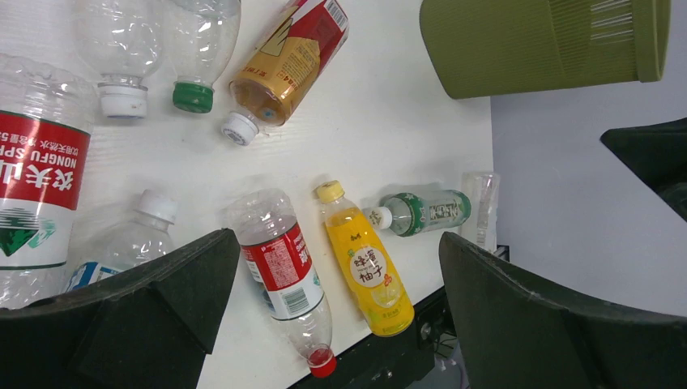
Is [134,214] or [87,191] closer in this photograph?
[87,191]

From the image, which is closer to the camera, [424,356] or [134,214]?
[134,214]

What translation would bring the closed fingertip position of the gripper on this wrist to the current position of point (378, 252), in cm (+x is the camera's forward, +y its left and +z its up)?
(29.2, -4.3, -5.1)

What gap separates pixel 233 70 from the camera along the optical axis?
36.1 centimetres

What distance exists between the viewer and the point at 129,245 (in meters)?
0.253

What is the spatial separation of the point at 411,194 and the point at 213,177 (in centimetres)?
27.5

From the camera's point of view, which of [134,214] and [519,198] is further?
[519,198]

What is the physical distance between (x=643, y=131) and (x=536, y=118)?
1.648 ft

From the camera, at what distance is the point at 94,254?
243 mm

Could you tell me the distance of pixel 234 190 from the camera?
1.204 feet

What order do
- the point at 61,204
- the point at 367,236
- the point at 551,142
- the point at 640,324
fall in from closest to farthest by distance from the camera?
the point at 640,324 < the point at 61,204 < the point at 367,236 < the point at 551,142

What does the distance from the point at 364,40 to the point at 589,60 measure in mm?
307

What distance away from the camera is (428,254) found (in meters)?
0.634

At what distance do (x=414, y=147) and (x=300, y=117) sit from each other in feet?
0.776

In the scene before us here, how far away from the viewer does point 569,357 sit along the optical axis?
0.061m

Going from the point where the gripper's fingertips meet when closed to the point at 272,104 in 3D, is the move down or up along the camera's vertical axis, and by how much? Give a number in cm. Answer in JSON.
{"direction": "up", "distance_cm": 10.6}

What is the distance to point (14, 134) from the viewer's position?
0.668 ft

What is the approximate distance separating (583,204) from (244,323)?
2.415 feet

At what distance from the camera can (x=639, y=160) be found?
0.334 m

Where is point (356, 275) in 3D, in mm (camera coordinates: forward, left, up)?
(439, -10, -96)

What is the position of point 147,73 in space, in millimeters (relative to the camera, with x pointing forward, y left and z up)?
(270, 156, 97)

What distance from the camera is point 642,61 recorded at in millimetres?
438

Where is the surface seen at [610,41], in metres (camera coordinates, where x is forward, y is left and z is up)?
(0.440, -0.332, 0.199)

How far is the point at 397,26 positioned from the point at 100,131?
441 mm

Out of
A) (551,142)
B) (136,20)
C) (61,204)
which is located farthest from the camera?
(551,142)

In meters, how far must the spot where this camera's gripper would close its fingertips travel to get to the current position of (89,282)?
0.192

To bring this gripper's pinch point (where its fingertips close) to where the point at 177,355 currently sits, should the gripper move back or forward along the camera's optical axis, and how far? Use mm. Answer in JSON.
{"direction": "back", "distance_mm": 51}
